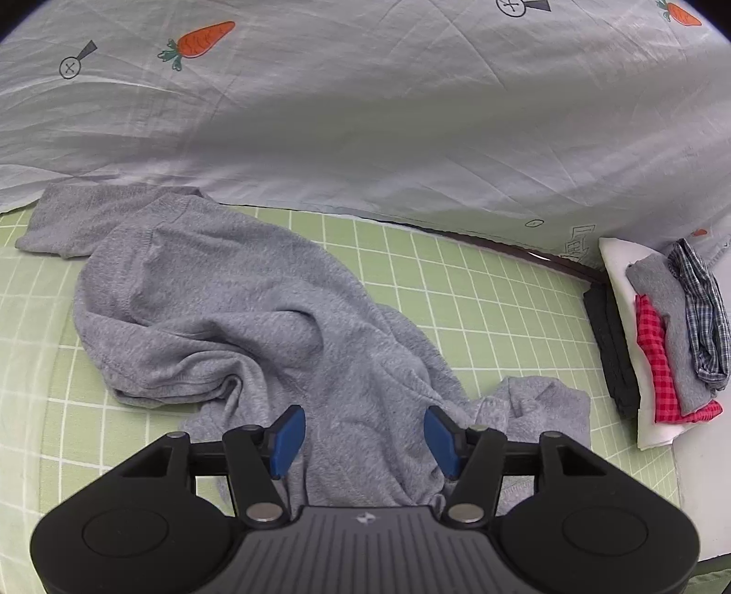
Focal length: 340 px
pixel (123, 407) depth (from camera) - 20.7cm
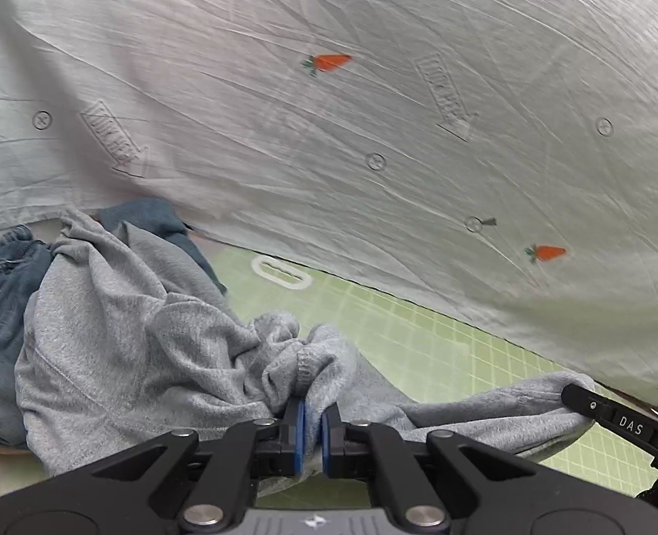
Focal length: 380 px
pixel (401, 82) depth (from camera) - 52.1cm
